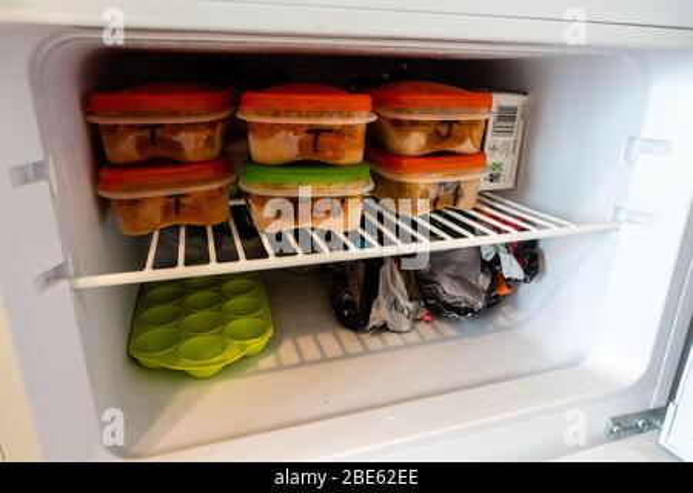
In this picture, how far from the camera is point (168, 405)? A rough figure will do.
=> Point (168, 405) sits about 27 inches away.
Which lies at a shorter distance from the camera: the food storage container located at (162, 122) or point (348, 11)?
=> Point (348, 11) is closer to the camera.
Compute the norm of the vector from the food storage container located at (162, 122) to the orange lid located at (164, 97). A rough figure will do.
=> Best guess: 1 inch.
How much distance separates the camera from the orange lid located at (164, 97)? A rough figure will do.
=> Somewhere near 26 inches.
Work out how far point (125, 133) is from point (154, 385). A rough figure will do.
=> It comes to 11 inches.
